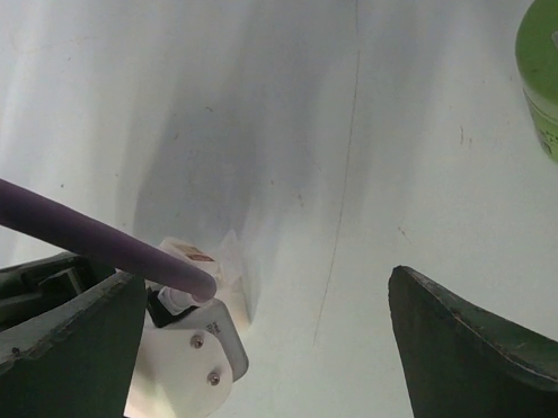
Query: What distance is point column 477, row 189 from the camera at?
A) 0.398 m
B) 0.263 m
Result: B)
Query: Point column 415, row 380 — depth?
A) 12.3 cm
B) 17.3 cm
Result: A)
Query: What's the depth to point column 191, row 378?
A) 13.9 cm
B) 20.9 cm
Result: B)
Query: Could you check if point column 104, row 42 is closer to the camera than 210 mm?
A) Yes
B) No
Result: B)
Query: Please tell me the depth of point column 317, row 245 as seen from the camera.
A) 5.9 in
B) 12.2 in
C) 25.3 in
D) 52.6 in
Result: B)
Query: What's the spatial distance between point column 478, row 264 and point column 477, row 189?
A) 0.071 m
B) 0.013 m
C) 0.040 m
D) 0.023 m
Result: C)
